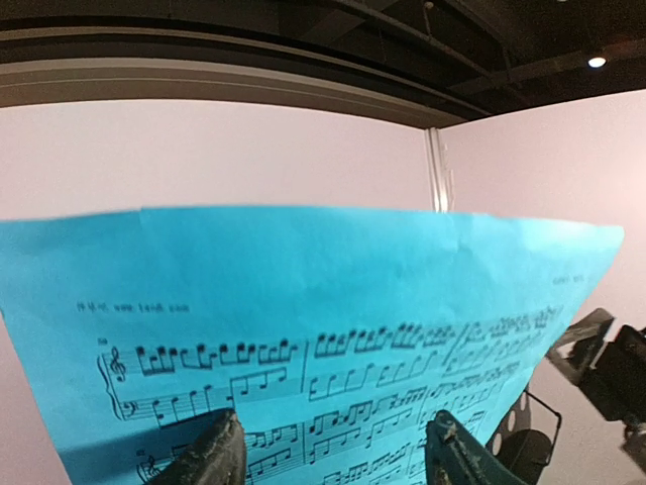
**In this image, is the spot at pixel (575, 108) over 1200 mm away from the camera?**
no

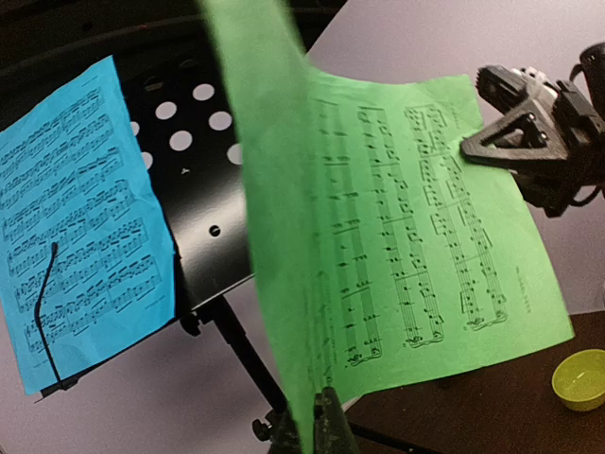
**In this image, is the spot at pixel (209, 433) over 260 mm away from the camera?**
yes

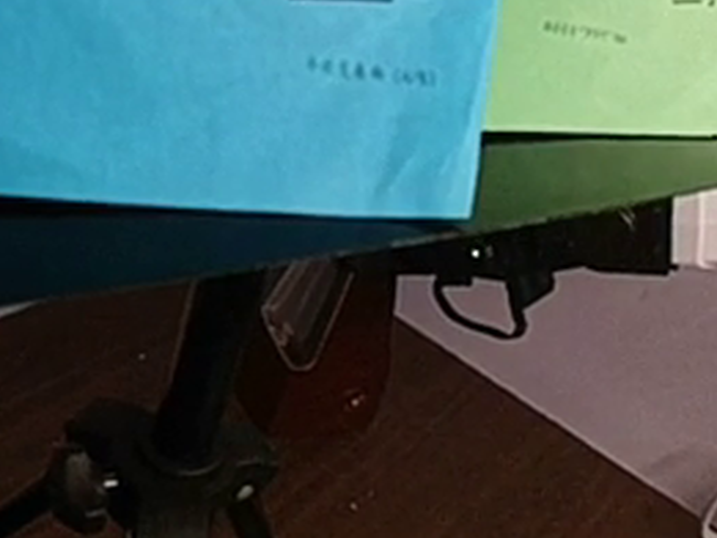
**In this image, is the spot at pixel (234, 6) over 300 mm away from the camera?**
no

